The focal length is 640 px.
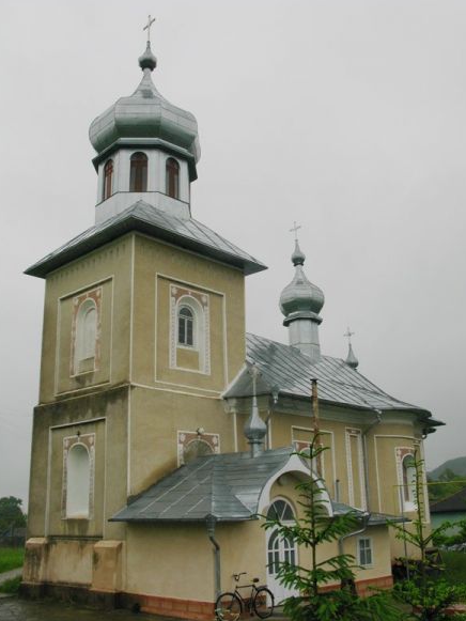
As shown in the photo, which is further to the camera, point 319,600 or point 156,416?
point 156,416

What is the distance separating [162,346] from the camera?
48.4 feet

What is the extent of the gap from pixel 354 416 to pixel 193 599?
9370 mm

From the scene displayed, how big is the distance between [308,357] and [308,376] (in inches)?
135

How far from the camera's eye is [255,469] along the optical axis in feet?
40.8

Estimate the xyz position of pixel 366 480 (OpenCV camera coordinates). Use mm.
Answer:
(4021, 5135, 19410)

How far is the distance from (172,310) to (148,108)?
6.19 m

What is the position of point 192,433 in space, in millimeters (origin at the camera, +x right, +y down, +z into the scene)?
(-910, 2790, 14580)

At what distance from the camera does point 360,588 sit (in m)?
15.2

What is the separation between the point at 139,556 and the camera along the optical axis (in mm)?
12551

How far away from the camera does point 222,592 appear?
11.3m

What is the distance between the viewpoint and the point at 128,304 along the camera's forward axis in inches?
567

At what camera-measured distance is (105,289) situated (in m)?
15.4

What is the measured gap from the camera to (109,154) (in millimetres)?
18028

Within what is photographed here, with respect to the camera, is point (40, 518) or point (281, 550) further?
point (40, 518)

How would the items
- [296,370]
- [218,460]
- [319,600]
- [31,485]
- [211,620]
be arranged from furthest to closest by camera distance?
[296,370] > [31,485] > [218,460] > [211,620] > [319,600]

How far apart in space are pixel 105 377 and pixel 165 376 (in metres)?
1.37

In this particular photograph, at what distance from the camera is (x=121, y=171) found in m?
17.4

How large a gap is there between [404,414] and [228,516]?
1079cm

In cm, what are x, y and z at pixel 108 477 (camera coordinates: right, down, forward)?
(-262, 351, 1353)

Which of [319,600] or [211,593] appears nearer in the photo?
[319,600]

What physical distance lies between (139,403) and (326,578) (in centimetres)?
800

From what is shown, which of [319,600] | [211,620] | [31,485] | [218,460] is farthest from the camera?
[31,485]
